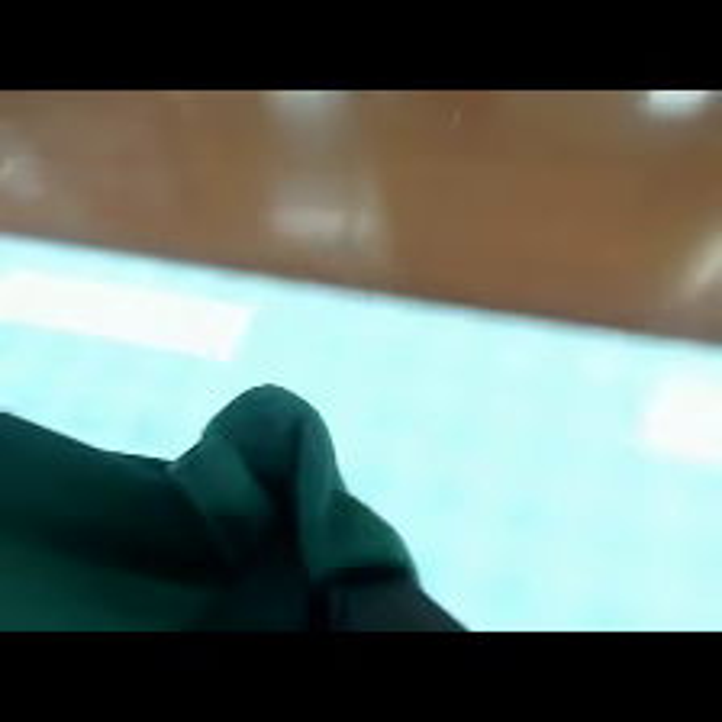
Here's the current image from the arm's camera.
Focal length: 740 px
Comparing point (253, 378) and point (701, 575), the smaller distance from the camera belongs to point (701, 575).
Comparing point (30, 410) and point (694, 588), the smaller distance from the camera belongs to point (694, 588).
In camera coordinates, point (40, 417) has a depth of seven hundred sixty-one millimetres.
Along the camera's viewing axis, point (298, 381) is seven hundred fifty-nine millimetres out.
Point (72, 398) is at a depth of seven hundred seventy-two millimetres.
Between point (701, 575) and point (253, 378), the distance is four hundred forty-four millimetres.
